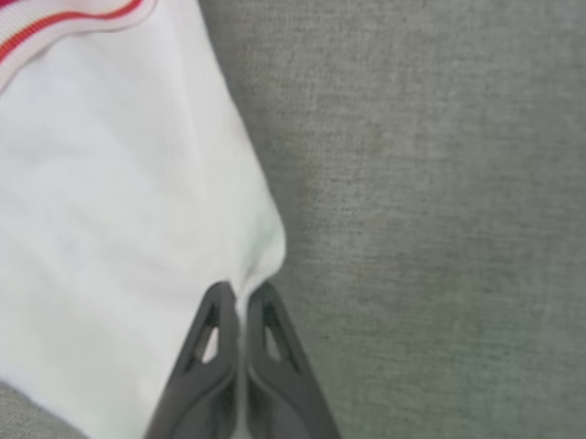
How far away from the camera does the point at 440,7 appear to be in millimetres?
136

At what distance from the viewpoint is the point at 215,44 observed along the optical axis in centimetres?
14.1

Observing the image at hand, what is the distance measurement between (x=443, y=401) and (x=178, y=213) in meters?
0.08

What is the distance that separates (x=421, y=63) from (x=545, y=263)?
58 mm

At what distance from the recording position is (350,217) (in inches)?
5.22

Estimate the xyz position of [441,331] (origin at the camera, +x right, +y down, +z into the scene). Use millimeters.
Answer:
(37, 28, 128)

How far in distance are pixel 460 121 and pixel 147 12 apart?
0.289 feet

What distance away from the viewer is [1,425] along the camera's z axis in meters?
0.14

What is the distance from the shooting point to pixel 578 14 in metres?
0.13

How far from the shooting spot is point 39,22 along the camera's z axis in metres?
0.14

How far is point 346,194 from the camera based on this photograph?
133 millimetres

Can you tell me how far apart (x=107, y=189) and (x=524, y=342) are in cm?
11.2

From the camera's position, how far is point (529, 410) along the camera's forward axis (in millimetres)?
125

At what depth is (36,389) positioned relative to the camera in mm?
134

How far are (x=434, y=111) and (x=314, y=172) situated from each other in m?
0.03

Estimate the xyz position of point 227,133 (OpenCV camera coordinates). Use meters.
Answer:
(-0.016, -0.021, 0.125)

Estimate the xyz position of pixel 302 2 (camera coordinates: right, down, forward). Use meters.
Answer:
(0.002, -0.057, 0.140)
